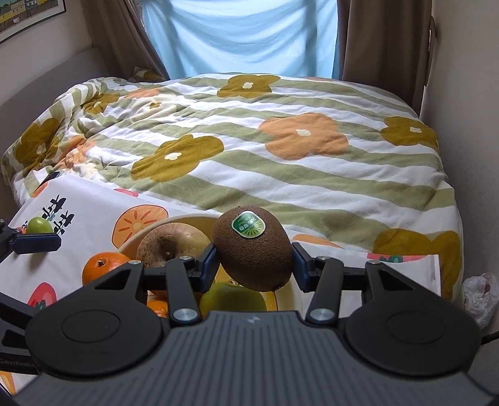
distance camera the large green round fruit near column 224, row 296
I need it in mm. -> 144 mm.
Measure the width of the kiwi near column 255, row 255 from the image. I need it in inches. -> 1.6 in.
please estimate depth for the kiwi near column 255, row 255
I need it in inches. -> 4.6 in.
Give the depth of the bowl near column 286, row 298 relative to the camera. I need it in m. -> 0.179 m.
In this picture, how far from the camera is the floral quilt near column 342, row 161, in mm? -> 609 mm.
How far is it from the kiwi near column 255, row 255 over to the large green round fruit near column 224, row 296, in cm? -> 5.0 cm.
